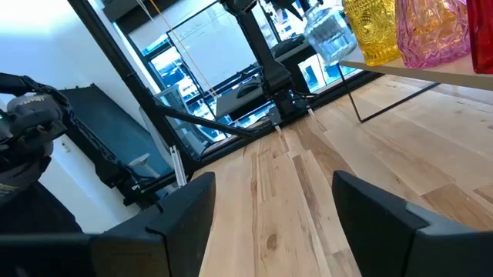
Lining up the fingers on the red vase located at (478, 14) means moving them 14.1 centimetres right and 7.6 centimetres up.
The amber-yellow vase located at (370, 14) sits 30.1 centimetres from the gripper's fingertips.
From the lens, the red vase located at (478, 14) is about 16.6 centimetres away.
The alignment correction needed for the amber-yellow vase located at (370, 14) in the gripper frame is 13.8 centimetres right and 9.3 centimetres up.
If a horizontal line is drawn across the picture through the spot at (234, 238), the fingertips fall above it.
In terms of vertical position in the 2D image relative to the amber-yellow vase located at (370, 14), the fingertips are further down.
